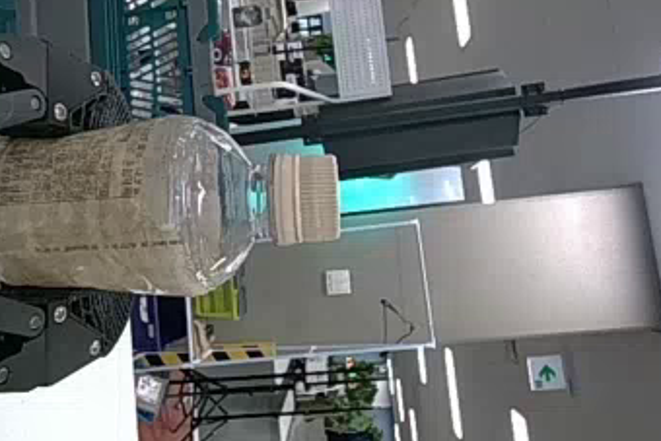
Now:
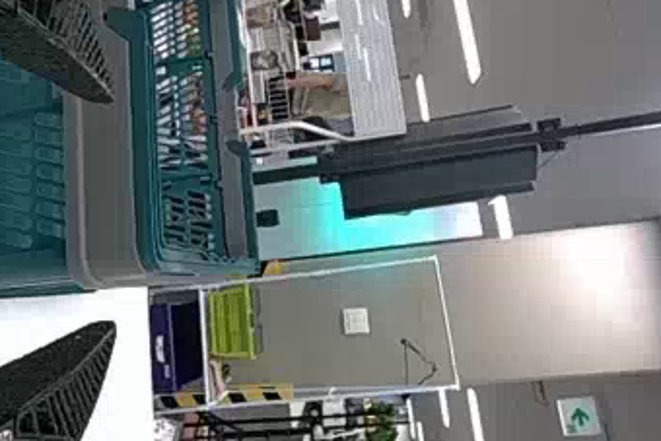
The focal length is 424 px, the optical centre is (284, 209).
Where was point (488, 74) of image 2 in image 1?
[478, 39]
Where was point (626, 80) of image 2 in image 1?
[614, 45]
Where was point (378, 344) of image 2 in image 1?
[358, 304]
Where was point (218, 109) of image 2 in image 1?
[193, 62]
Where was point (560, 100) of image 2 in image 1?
[548, 65]
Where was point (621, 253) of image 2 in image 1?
[597, 219]
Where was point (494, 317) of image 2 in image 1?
[472, 279]
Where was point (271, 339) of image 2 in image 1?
[254, 300]
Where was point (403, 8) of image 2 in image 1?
out of view
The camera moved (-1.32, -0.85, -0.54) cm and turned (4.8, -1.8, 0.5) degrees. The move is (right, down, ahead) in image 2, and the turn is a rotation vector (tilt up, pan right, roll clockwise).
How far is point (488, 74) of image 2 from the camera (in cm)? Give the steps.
Same point in image 1: (478, 39)
Lens distortion: small
Without the rotation = (478, 39) rotated by (-4.8, 1.8, -0.5) degrees = (487, 75)
Disparity in x = 487 − 488 = -1 px, too small to triangulate
Depth by eye ≈ 391.8 cm
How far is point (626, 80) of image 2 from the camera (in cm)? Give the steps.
Same point in image 1: (614, 45)
Lens distortion: small
Without the rotation = (614, 45) rotated by (-4.8, 1.8, -0.5) degrees = (625, 78)
Disparity in y = 78 − 80 = -2 px, too small to triangulate
Depth by eye ≈ 226.7 cm
